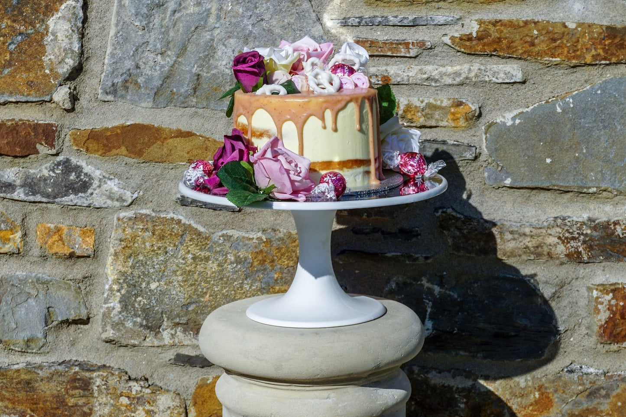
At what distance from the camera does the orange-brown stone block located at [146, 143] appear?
Around 1.44 m.
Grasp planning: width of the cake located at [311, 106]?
Around 0.14 m.
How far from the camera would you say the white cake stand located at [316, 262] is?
Around 1.24 m.
